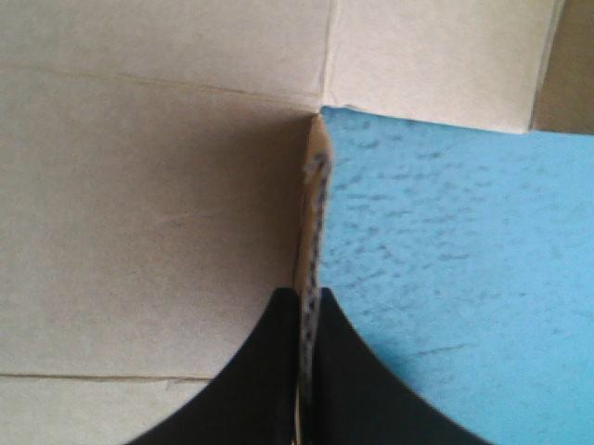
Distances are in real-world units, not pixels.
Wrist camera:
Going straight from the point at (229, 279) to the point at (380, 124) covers 9 cm.
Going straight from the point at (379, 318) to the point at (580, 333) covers 12 cm.
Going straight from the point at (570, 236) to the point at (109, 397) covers 22 cm.
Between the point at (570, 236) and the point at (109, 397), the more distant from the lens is the point at (570, 236).
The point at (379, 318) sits 21 cm from the camera.
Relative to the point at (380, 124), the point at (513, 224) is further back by 3 cm.
